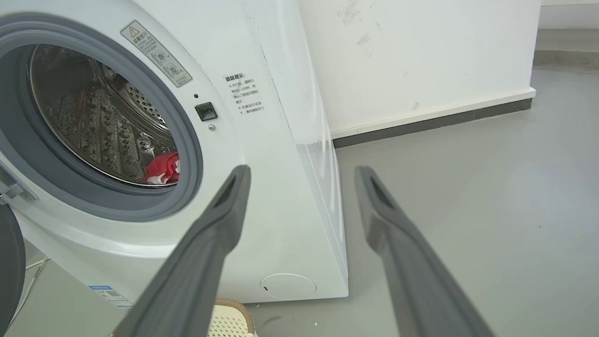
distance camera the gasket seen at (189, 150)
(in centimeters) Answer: 37.6
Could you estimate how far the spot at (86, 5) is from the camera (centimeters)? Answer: 26.5
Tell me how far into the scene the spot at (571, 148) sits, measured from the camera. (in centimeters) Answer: 72.6
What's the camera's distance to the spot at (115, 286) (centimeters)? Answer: 61.7
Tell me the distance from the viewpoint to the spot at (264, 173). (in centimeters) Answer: 36.9
